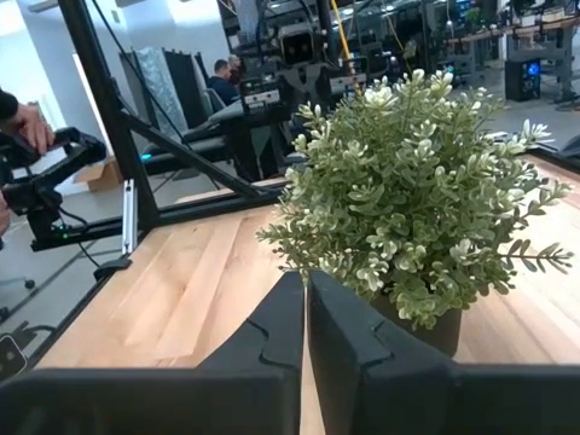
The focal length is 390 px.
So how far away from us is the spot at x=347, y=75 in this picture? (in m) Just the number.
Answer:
0.548
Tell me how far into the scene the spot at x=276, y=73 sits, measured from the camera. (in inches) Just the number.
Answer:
21.3
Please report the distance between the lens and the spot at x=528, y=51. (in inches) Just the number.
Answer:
178.3
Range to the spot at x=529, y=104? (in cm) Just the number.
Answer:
466.7
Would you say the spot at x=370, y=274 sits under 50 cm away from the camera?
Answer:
Yes.
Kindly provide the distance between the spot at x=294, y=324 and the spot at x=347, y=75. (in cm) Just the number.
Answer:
52.9
